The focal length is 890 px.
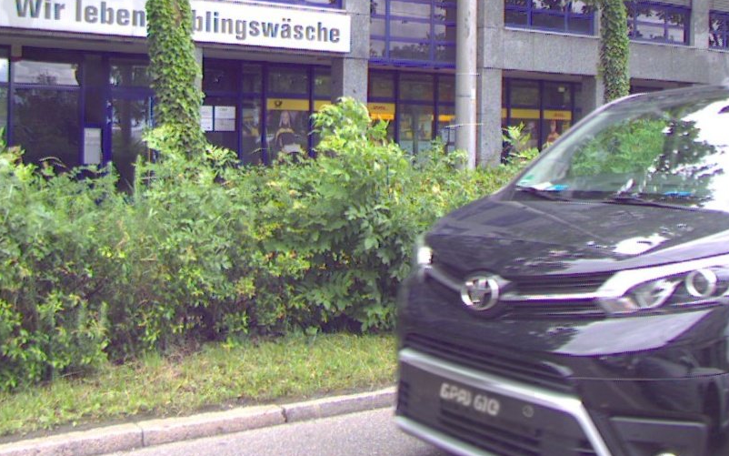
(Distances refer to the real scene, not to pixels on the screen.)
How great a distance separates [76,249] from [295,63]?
1746cm

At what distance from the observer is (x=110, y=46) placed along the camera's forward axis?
17.6 m

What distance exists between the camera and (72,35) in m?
16.0

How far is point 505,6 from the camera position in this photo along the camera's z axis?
20566 millimetres

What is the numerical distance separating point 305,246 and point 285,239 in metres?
0.16

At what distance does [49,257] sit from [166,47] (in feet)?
21.2

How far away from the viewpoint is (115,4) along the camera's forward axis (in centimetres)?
1466

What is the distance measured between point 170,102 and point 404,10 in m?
9.38

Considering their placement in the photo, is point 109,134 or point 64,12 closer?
point 64,12

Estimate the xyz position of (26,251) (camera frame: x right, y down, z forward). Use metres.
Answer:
(-1.96, 0.13, 5.07)

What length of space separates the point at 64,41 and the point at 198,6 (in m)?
3.29

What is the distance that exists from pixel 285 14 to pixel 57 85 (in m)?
4.76

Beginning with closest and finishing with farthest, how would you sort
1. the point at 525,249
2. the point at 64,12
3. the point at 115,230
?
the point at 525,249 → the point at 115,230 → the point at 64,12

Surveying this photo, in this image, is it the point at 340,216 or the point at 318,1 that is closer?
the point at 340,216

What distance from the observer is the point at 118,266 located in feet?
17.9

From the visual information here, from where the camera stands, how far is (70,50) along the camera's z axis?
1714 centimetres

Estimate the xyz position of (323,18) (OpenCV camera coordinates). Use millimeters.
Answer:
(-839, -3932, 17245)

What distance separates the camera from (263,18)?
1648 cm

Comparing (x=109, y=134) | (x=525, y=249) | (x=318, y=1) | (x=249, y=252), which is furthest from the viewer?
(x=109, y=134)

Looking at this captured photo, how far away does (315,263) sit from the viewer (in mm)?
6544

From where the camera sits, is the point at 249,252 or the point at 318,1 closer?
the point at 249,252

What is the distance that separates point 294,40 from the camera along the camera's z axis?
55.6ft

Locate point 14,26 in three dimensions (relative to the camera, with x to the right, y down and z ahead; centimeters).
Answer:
(-575, -315, 1401)
